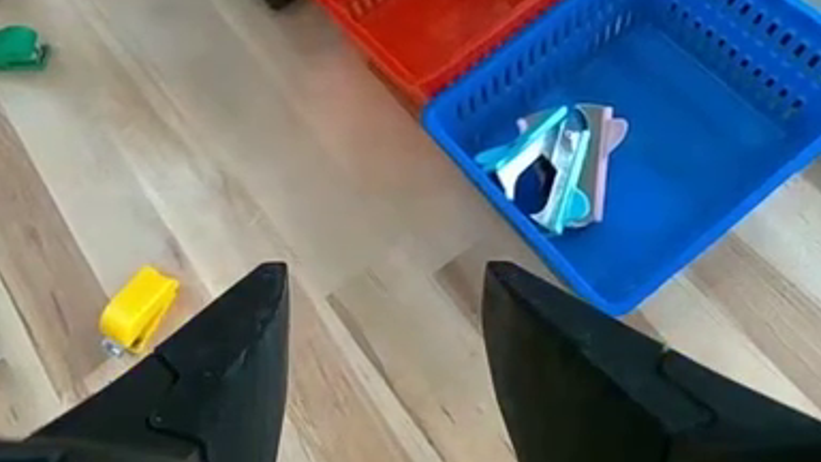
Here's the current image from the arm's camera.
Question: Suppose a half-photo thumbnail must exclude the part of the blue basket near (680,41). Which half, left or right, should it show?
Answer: left

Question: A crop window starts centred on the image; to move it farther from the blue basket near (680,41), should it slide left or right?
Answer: left

